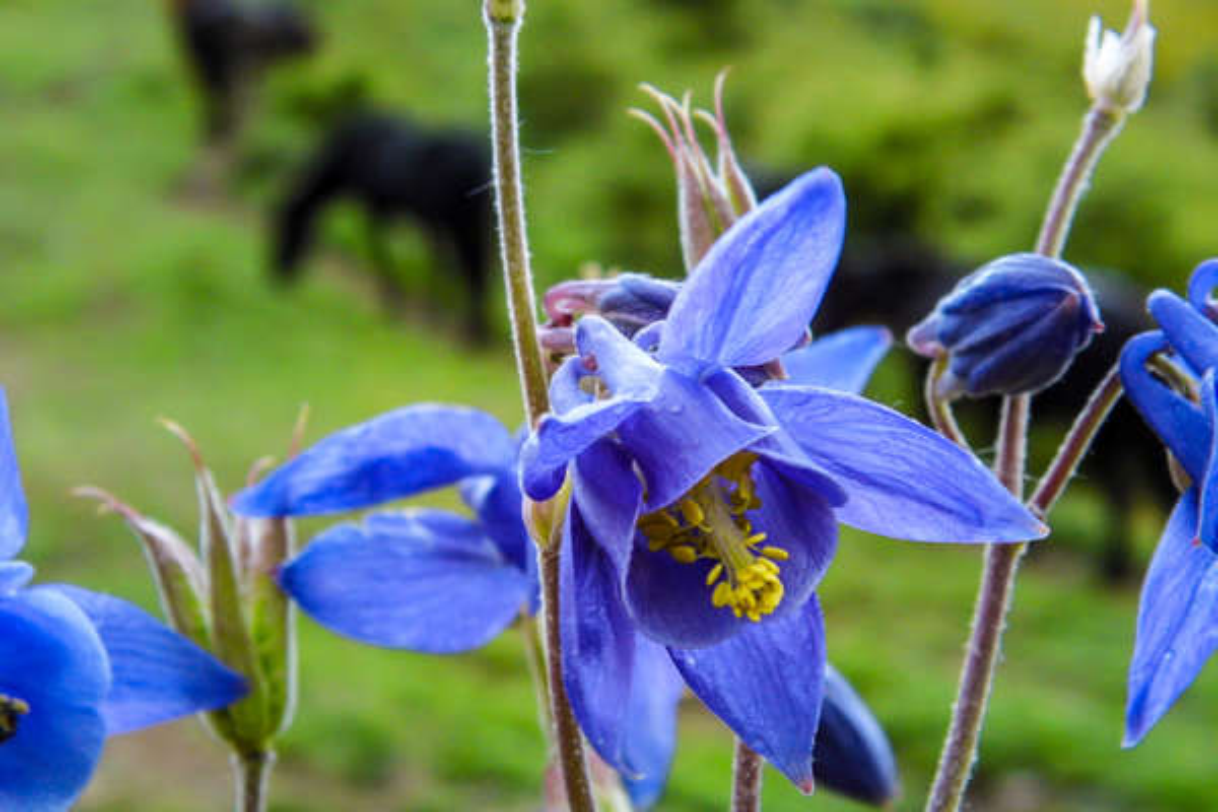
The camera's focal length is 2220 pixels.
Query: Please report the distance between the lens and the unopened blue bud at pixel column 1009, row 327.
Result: 19.9 centimetres
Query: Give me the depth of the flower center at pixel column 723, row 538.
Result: 17.8 centimetres
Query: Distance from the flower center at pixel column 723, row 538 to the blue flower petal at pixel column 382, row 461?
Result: 4.7 centimetres
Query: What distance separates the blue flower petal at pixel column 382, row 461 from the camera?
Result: 21.2 centimetres
